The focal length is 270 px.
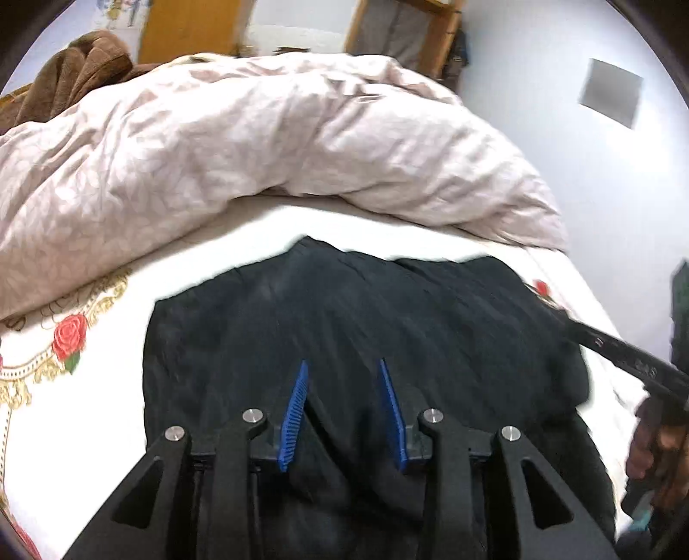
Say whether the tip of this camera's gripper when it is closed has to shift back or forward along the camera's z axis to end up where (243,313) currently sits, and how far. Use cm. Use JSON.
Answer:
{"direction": "forward", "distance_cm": 4.9}

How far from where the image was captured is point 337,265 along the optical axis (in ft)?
0.703

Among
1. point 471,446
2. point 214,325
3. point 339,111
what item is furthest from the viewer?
point 339,111

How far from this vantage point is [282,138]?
32.9 cm

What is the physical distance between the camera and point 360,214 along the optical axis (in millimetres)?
464

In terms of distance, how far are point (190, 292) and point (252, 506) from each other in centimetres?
19.1

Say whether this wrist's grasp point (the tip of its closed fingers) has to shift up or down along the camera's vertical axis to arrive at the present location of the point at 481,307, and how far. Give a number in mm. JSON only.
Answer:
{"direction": "up", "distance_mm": 24}

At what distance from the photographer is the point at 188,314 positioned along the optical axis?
0.178m

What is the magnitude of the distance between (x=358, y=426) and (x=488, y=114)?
218.4cm

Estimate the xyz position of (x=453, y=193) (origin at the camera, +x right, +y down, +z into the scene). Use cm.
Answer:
(21.0, -19.0, 43.7)

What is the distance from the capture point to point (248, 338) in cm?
16.6

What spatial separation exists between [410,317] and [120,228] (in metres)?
0.314

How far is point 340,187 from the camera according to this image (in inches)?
16.98

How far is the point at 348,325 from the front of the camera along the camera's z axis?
6.73 inches

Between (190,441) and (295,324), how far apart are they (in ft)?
0.382

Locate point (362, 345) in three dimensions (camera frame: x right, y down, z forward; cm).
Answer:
(1.4, 3.1, 16.4)

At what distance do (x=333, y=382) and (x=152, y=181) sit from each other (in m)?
0.279

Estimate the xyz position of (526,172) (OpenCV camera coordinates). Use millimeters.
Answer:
(422, -281, 445)

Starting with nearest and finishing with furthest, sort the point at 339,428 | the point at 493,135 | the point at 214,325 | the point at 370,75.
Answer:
the point at 339,428, the point at 214,325, the point at 493,135, the point at 370,75

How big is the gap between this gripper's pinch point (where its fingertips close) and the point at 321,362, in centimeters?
2.6

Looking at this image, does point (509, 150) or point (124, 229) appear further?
point (509, 150)

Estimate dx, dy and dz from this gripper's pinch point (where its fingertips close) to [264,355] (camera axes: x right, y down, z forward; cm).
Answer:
(-4.8, 0.3, 2.7)

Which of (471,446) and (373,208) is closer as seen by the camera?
(471,446)

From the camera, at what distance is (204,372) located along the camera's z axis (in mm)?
151

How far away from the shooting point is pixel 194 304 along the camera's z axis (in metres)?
0.184

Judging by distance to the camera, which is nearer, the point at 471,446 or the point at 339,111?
the point at 471,446

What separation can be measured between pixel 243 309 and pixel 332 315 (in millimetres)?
65
